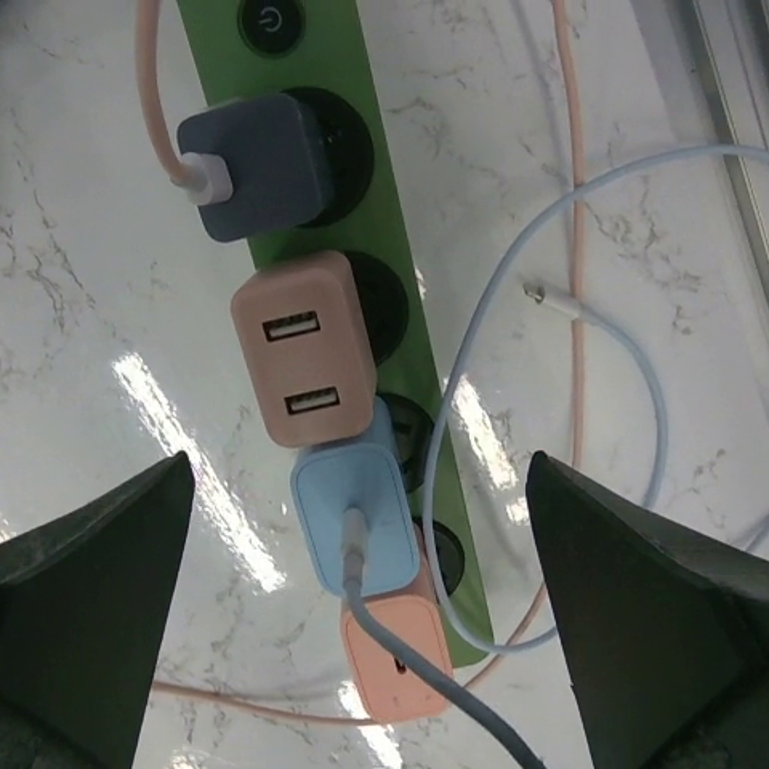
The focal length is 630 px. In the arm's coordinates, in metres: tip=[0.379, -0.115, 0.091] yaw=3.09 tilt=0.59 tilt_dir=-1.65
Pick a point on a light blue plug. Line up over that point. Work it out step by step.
Light blue plug: at (356, 516)
Spot straight below the gripper: (357, 465)
Error right in the image ≈ -0.001 m
Error up in the image ≈ -0.012 m
Image right, in the arm's axes = (cos(yaw), sin(yaw)) = (cos(3.09), sin(3.09)) = (-0.999, 0.052)
Image up, in the arm's axes = (-sin(yaw), cos(yaw)) = (-0.052, -0.999)
Move = error right × image right + error up × image up = -0.001 × (-0.999, 0.052) + (-0.012) × (-0.052, -0.999) = (0.002, 0.012) m
New position = tip + move = (0.379, -0.115) + (0.002, 0.012) = (0.381, -0.103) m
Distance to move = √(0.002² + 0.012²) = 0.012 m
Already lined up (within 0.02 m)? 0.012 < 0.02, so yes
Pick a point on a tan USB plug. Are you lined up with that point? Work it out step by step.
Tan USB plug: at (306, 369)
Spot straight below the gripper: (357, 465)
Error right in the image ≈ -0.011 m
Error up in the image ≈ 0.025 m
Image right, in the arm's axes = (cos(yaw), sin(yaw)) = (cos(3.09), sin(3.09)) = (-0.999, 0.052)
Image up, in the arm's axes = (-sin(yaw), cos(yaw)) = (-0.052, -0.999)
Move = error right × image right + error up × image up = -0.011 × (-0.999, 0.052) + 0.025 × (-0.052, -0.999) = (0.010, -0.026) m
New position = tip + move = (0.379, -0.115) + (0.010, -0.026) = (0.389, -0.141) m
Distance to move = √(0.010² + (-0.026)²) = 0.028 m
Lined up (within 0.02 m)? 0.028 ≥ 0.02, so no
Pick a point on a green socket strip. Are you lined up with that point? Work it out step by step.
Green socket strip: at (329, 48)
Spot straight below the gripper: (357, 465)
Error right in the image ≈ -0.006 m
Error up in the image ≈ 0.103 m
Image right, in the arm's axes = (cos(yaw), sin(yaw)) = (cos(3.09), sin(3.09)) = (-0.999, 0.052)
Image up, in the arm's axes = (-sin(yaw), cos(yaw)) = (-0.052, -0.999)
Move = error right × image right + error up × image up = -0.006 × (-0.999, 0.052) + 0.103 × (-0.052, -0.999) = (0.001, -0.103) m
New position = tip + move = (0.379, -0.115) + (0.001, -0.103) = (0.380, -0.218) m
Distance to move = √(0.001² + (-0.103)²) = 0.103 m
Lined up (within 0.02 m)? 0.103 ≥ 0.02, so no
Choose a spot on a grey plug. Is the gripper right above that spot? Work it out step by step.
Grey plug: at (258, 161)
Spot straight below the gripper: (357, 465)
Error right in the image ≈ -0.022 m
Error up in the image ≈ 0.071 m
Image right, in the arm's axes = (cos(yaw), sin(yaw)) = (cos(3.09), sin(3.09)) = (-0.999, 0.052)
Image up, in the arm's axes = (-sin(yaw), cos(yaw)) = (-0.052, -0.999)
Move = error right × image right + error up × image up = -0.022 × (-0.999, 0.052) + 0.071 × (-0.052, -0.999) = (0.018, -0.072) m
New position = tip + move = (0.379, -0.115) + (0.018, -0.072) = (0.397, -0.187) m
Distance to move = √(0.018² + (-0.072)²) = 0.074 m
Lined up (within 0.02 m)? 0.074 ≥ 0.02, so no
